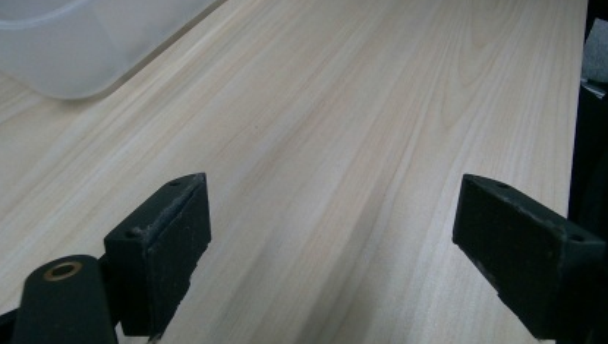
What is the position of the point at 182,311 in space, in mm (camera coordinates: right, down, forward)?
(-47, 53, 121)

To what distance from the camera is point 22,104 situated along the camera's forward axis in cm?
16.0

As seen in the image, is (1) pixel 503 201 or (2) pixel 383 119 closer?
(1) pixel 503 201

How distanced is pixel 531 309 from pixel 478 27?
22.6cm

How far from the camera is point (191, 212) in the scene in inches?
2.98

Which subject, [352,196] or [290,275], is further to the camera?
[352,196]

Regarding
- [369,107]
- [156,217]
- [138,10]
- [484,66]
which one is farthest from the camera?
[484,66]

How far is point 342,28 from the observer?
0.214 metres

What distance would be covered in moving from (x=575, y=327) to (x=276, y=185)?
0.373ft

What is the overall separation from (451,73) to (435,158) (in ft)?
0.231

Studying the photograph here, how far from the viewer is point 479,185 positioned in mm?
84

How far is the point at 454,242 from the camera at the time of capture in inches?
3.73

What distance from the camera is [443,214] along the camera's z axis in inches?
5.97

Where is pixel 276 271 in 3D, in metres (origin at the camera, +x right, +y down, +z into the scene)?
(-0.011, 0.041, 0.132)

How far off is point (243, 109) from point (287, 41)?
6.2 centimetres

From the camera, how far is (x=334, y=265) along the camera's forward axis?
0.135 metres

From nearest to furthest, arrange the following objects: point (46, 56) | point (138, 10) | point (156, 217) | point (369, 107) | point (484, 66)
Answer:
point (156, 217), point (46, 56), point (138, 10), point (369, 107), point (484, 66)

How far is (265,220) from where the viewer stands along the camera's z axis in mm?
142

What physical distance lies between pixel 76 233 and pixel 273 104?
10.9cm

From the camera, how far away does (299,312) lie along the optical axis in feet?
0.409

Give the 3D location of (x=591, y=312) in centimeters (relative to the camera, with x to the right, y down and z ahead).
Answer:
(5.7, 2.8, 6.3)

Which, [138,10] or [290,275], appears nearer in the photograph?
[290,275]

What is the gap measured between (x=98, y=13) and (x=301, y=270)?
0.137 m
